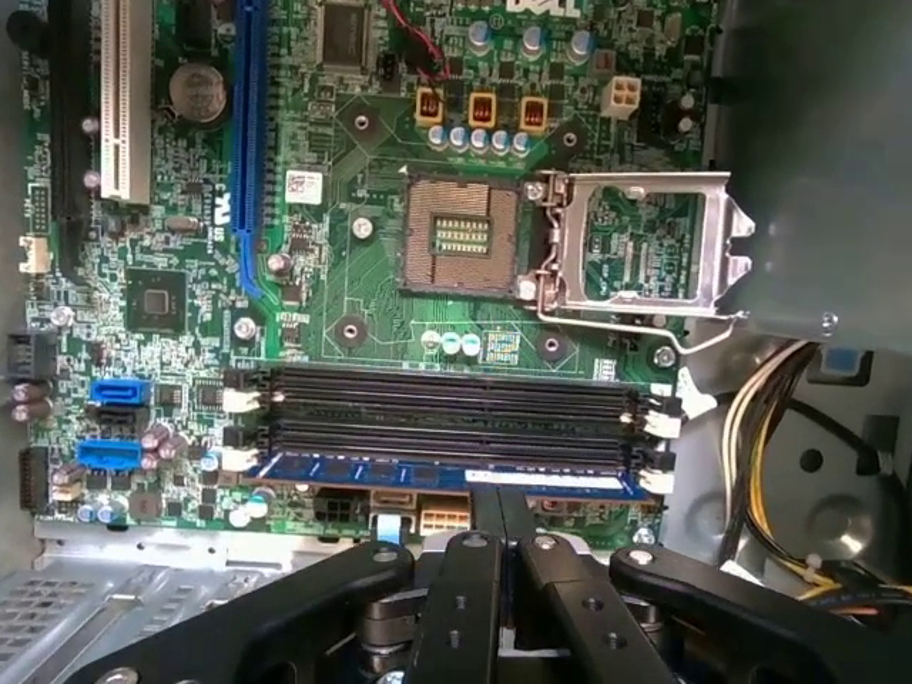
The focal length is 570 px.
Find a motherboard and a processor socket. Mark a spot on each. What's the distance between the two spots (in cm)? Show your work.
Motherboard: pixel (358, 305), depth: about 20.7 cm
Processor socket: pixel (459, 235), depth: about 20.4 cm
Offset in the image plane: about 4.5 cm
Depth offset = 20.7 - 20.4 = 0.3 cm
Distance = sqrt(offset in the image plane^2 + depth offset^2) = sqrt(4.5^2 + 0.3^2) = 4.5 cm
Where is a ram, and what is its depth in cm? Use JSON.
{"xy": [443, 475], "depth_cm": 19.2}
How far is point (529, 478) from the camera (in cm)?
19.4
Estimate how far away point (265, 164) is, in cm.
20.0
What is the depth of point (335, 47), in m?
0.20
